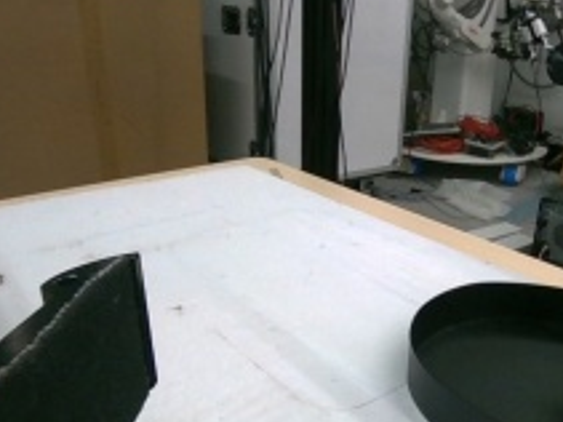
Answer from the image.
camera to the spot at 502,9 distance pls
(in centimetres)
Looks like 299.6 centimetres.
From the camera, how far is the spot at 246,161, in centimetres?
88.4 centimetres.
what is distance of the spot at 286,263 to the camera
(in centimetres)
49.7 centimetres, roughly.
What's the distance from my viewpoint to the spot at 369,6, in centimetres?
Approximately 244.3 centimetres.
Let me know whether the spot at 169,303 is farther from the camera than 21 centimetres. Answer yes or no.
Yes
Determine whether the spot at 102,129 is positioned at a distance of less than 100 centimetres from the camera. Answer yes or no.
No
